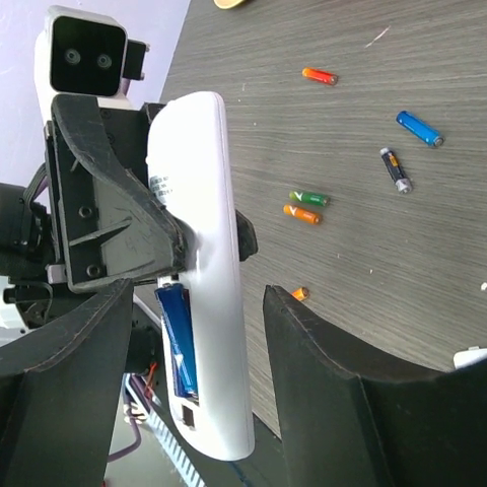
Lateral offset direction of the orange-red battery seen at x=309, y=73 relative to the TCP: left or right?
right
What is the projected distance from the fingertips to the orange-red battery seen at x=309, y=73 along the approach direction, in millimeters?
306 mm
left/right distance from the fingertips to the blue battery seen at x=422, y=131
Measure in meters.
right by 0.16 m
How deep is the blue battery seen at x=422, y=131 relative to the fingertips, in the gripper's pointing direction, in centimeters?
17 cm
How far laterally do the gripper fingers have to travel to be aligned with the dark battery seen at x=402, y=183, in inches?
right by 6 in
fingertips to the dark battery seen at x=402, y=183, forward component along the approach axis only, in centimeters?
15 cm
